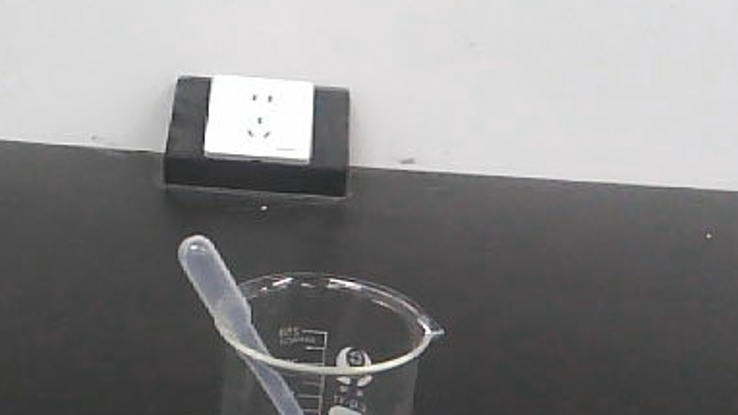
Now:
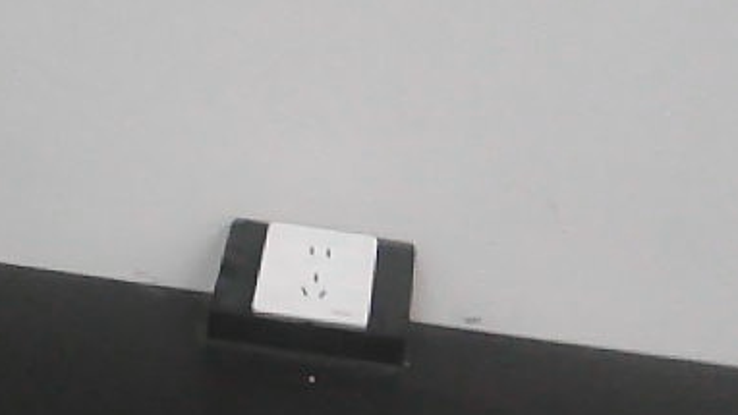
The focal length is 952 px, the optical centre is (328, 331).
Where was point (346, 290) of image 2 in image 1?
[289, 130]
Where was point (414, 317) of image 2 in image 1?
[353, 161]
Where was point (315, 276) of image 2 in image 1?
[259, 120]
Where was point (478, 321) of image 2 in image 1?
[412, 161]
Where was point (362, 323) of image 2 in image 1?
[305, 157]
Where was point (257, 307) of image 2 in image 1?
[208, 149]
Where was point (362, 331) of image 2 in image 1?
[305, 164]
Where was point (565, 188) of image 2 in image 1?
[481, 25]
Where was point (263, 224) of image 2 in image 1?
[207, 79]
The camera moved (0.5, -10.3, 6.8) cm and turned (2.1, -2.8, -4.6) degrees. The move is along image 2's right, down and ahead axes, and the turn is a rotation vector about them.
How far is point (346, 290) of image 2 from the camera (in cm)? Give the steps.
Same point in image 1: (289, 130)
Lens distortion: small
Without the rotation = (289, 130) rotated by (-2.1, 2.8, 4.6) degrees = (350, 166)
Shift in y = 166 - 290 = -124 px
Pixels from centre = 166 - 331 = -165 px
Depth = (focal length * move down - pixels from centre * move ahead) / shift = (952 * (-10.3) - (-165) * 6.8) / (-124) = (-9805.6 - (-1122)) / (-124) = -8683.6 / (-124) = 70.0 cm
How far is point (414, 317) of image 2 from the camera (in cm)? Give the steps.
Same point in image 1: (353, 161)
Lens distortion: small
Without the rotation = (353, 161) rotated by (-2.1, 2.8, 4.6) degrees = (411, 201)
Shift in y = 201 - 317 = -116 px
Pixels from centre = 201 - 331 = -130 px
Depth = (focal length * move down - pixels from centre * move ahead) / shift = (952 * (-10.3) - (-130) * 6.8) / (-116) = (-9805.6 - (-884)) / (-116) = -8921.6 / (-116) = 76.9 cm
